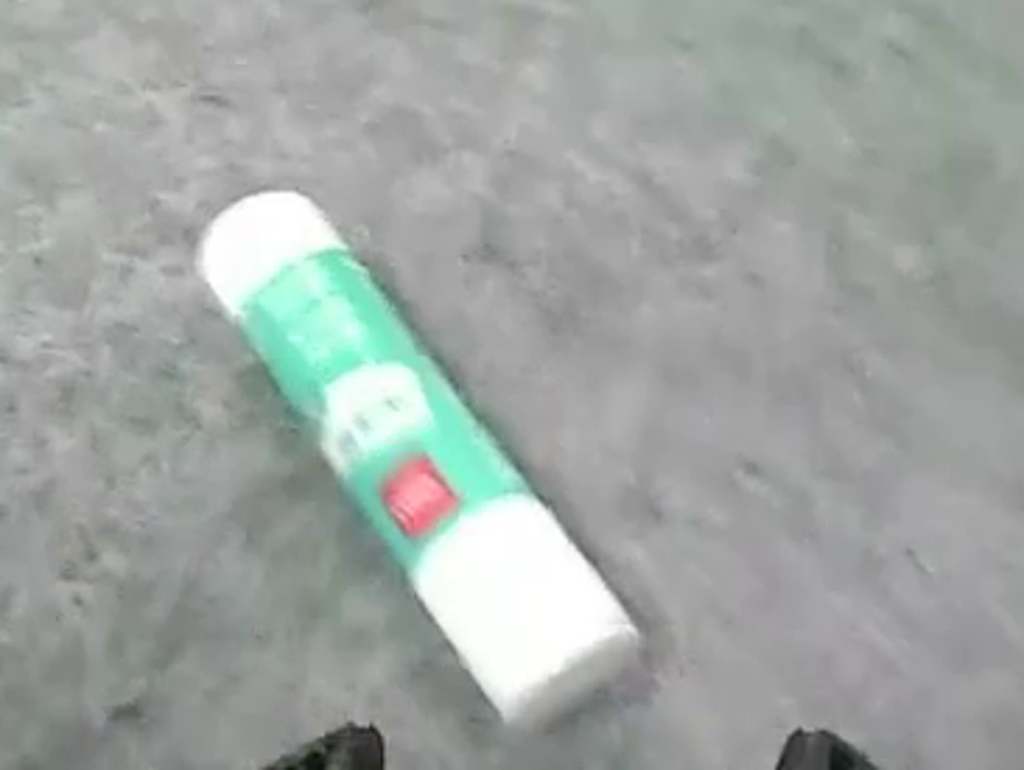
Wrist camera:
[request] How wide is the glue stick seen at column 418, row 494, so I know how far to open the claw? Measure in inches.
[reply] ~0.8 inches
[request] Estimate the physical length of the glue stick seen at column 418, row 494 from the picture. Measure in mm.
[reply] ~86 millimetres
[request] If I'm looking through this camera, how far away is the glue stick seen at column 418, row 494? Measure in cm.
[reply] ~16.0 centimetres
